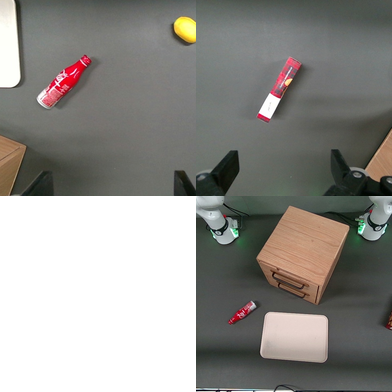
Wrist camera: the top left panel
Q1. What's the distance from my viewpoint to the bottle seen at (x=63, y=82)? I need it in inches.
A1. 22.9

Q2. Kindly provide the distance between the spot at pixel (x=95, y=38) and the bottle seen at (x=63, y=82). I need it in inches.
A2. 6.2

Q3. camera to the spot at pixel (x=95, y=38) distance pls
I need it in inches.
A3. 23.7

Q4. Can you tell how far the spot at pixel (x=85, y=106) is from the camera? I need it in inches.
A4. 24.7

Q5. Estimate how far from the lens the spot at pixel (x=43, y=39) is. I need it in inches.
A5. 24.6

Q6. How far from the camera would you say the spot at pixel (x=115, y=185) is? I need it in inches.
A6. 25.3

Q7. Range to the spot at pixel (x=161, y=22)? I need it in inches.
A7. 22.3

